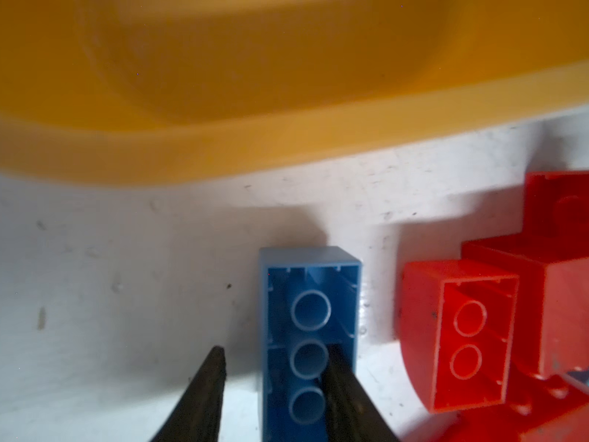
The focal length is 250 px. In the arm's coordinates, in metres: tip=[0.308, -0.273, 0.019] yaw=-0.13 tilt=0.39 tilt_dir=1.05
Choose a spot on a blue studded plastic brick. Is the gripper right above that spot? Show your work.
Blue studded plastic brick: at (310, 278)
Where the gripper would land: (269, 359)
Offset right in the image ≈ 0.013 m
Offset up in the image ≈ 0.030 m
Image right, in the arm's axes = (cos(yaw), sin(yaw)) = (cos(-0.13), sin(-0.13)) = (0.992, -0.130)
Image up, in the arm's axes = (-sin(yaw), cos(yaw)) = (0.130, 0.992)
Move = offset right · image right + offset up · image up = 0.013 · (0.992, -0.130) + 0.030 · (0.130, 0.992) = (0.017, 0.028) m
Target = tip + move = (0.308, -0.273) + (0.017, 0.028) = (0.325, -0.245) m
Distance to move = √(0.017² + 0.028²) = 0.033 m
Lined up (within 0.02 m)? 0.033 ≥ 0.02, so no
